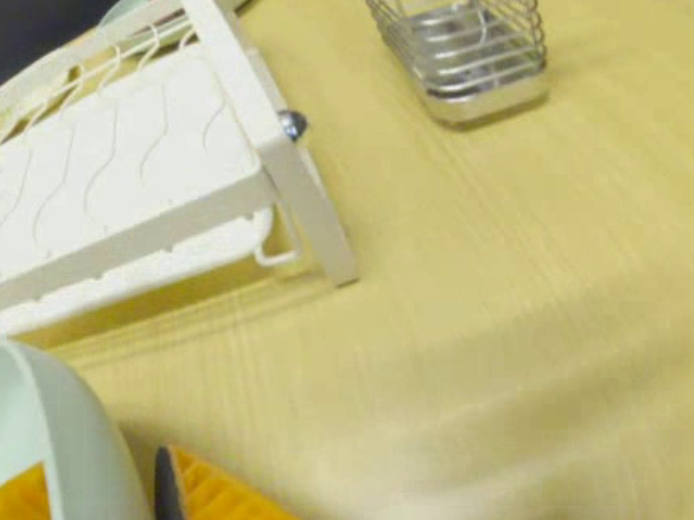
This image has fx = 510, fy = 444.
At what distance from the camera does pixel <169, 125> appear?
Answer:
It's about 31.7 cm away.
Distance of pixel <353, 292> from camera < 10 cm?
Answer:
No.
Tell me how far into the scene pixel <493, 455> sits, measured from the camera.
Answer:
It's about 15.1 cm away.
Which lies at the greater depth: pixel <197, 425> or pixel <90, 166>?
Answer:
Pixel <90, 166>.
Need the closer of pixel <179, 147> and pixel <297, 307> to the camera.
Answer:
Pixel <297, 307> is closer to the camera.
